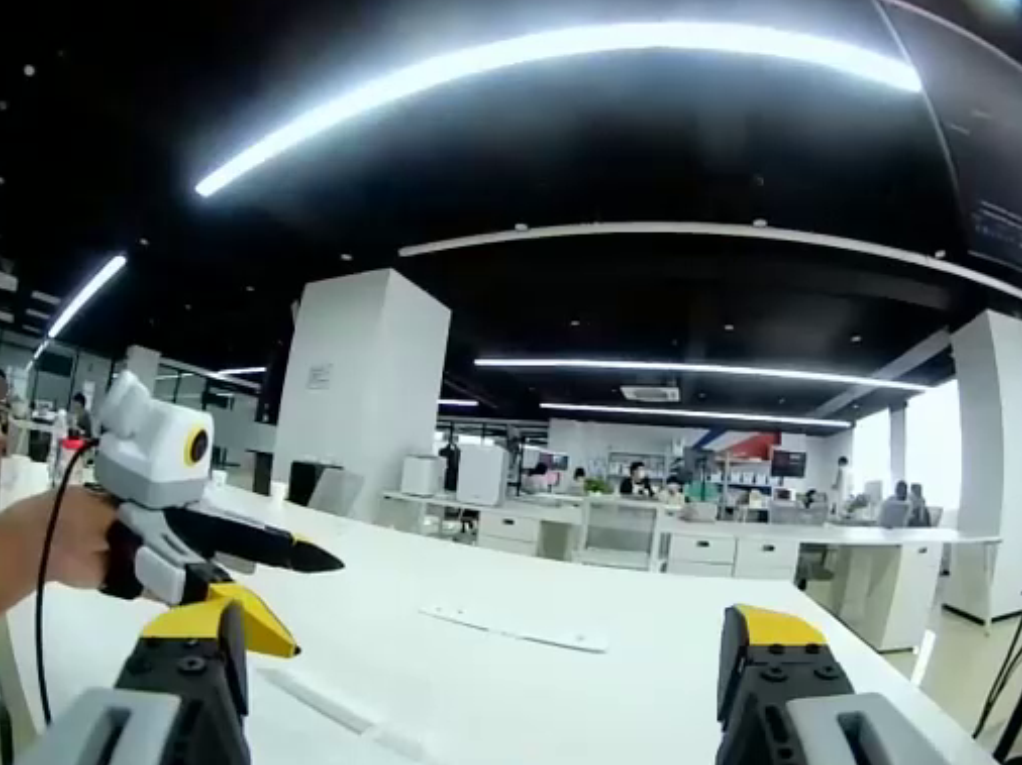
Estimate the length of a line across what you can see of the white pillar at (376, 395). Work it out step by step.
Actual size ≈ 145.6 cm
Opposite edges: (286, 381), (438, 405)
Size in pixels = √((438 − 286)² + (405 − 381)²) = 154 px
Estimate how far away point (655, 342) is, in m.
4.393
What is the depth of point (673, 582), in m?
0.943
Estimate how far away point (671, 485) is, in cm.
502.0
